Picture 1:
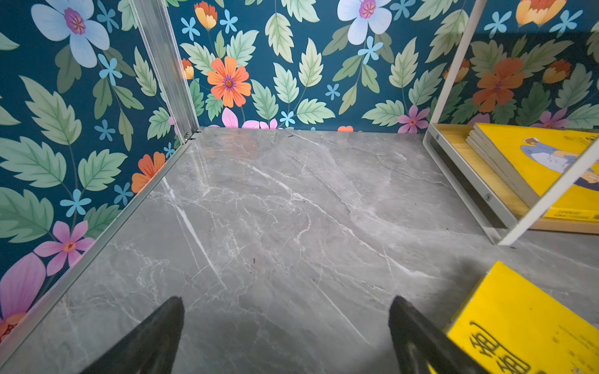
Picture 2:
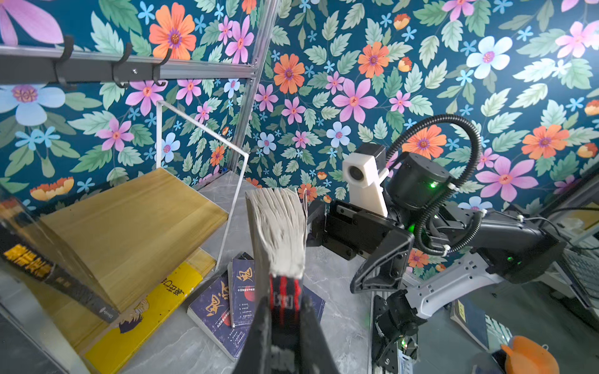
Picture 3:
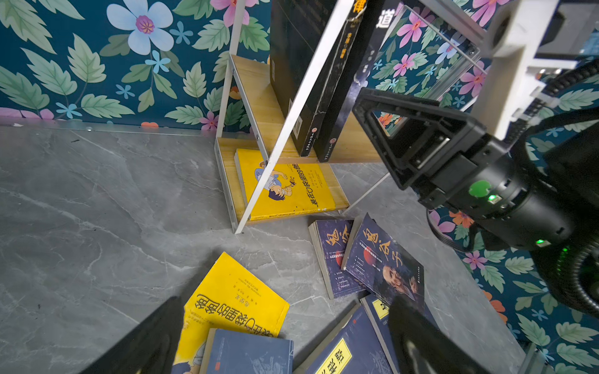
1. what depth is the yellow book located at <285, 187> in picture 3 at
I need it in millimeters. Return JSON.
{"result_mm": 442}
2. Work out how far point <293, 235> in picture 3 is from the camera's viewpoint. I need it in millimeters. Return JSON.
{"result_mm": 450}
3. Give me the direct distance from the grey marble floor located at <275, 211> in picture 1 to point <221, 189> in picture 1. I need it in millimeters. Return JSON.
{"result_mm": 86}
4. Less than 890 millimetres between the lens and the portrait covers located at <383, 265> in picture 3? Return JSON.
{"result": true}
